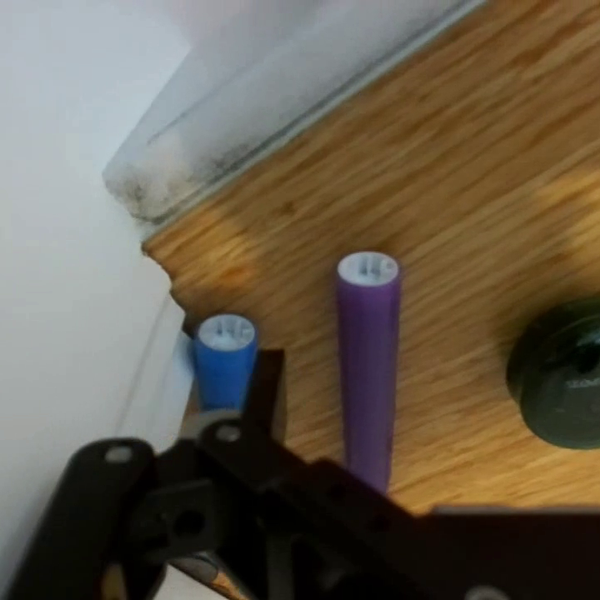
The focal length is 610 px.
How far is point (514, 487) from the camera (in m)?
0.237
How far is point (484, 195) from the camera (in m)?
0.159
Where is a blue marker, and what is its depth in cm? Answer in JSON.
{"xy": [227, 338], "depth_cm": 17.7}
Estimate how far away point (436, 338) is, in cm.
19.0
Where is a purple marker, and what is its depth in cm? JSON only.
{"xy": [367, 282], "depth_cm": 16.1}
